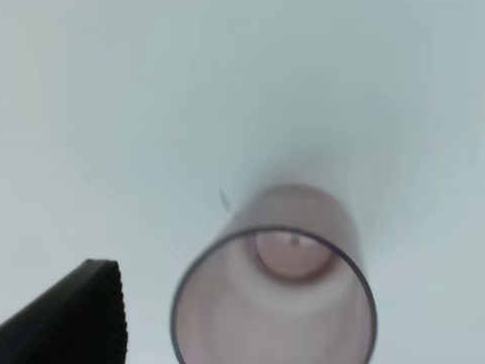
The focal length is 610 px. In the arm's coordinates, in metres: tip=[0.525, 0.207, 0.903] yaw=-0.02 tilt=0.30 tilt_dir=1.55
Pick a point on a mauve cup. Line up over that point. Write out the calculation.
Mauve cup: at (277, 293)
Spot straight below the gripper: (311, 152)
Offset right in the image ≈ -0.017 m
Offset up in the image ≈ -0.066 m
Image right, in the arm's axes = (cos(yaw), sin(yaw)) = (cos(-0.02), sin(-0.02)) = (1.000, -0.020)
Image up, in the arm's axes = (-sin(yaw), cos(yaw)) = (0.020, 1.000)
Move = offset right × image right + offset up × image up = -0.017 × (1.000, -0.020) + (-0.066) × (0.020, 1.000) = (-0.018, -0.066) m
Target = tip + move = (0.525, 0.207) + (-0.018, -0.066) = (0.507, 0.141) m
Distance to move = √((-0.018)² + (-0.066)²) = 0.068 m
Lined up before moving (within 0.02 m)? 0.068 ≥ 0.02, so no
